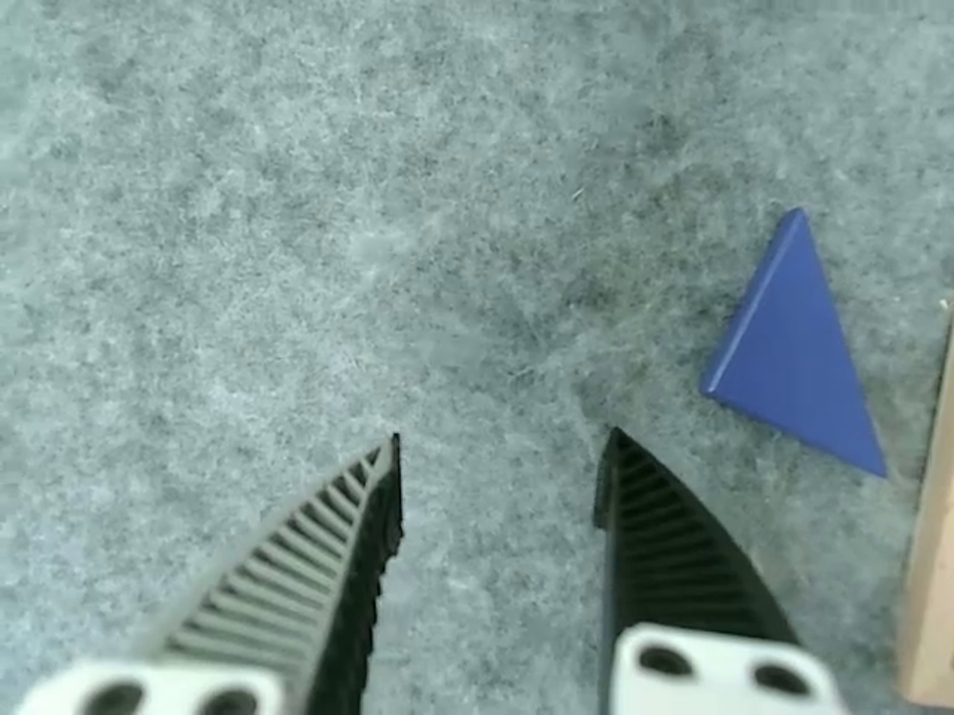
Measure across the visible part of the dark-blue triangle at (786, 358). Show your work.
Actual size ≈ 3.5 cm
Edges: (699, 386), (844, 340)
Size in the image = sqrt((844 - 699)^2 + (386 - 340)^2) = 152 px
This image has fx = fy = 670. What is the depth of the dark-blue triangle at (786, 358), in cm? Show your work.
Distance from the camera = focal length * actual size / size in the image = 670 * 3.5 / 152 = 15.4 cm
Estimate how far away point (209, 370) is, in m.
0.17
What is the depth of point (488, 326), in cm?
16.6
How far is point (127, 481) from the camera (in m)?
0.17
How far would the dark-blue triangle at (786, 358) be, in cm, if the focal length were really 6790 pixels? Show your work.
Distance from the camera = focal length * actual size / size in the image = 6790 * 3.5 / 152 = 156.3 cm
